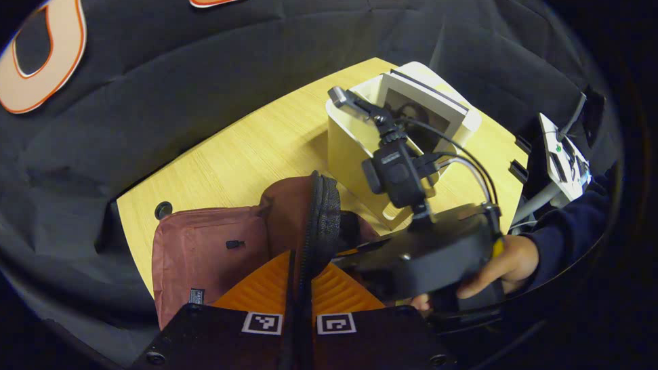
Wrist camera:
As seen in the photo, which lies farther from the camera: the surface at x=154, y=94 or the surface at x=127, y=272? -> The surface at x=127, y=272 is deeper.
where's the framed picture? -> it's in the pale bin on the table.
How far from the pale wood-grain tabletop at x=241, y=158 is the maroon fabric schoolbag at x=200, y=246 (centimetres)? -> Roughly 27.3 cm in a straight line.
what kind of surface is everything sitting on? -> a light wood-look tabletop
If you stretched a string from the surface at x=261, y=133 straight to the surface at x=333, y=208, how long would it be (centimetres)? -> About 45.4 cm.
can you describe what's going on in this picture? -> a gripper with orange fingers is reaching toward an open reddish-brown bag on a table, and a person's hand is holding another black device on the right. there's a pale bin with a framed picture in it further back, and dark cloth hangs around the table.
